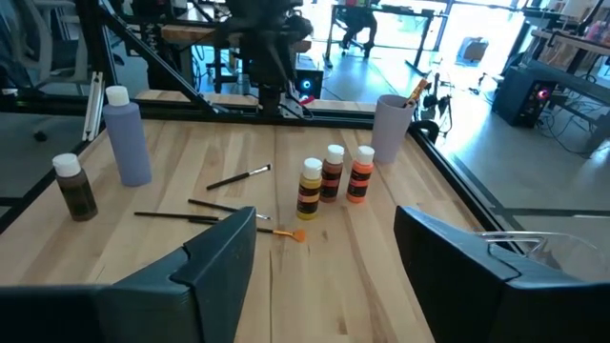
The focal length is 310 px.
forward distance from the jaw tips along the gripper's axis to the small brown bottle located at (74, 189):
285mm
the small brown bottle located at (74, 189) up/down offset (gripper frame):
down 118mm
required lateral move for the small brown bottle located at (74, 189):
left
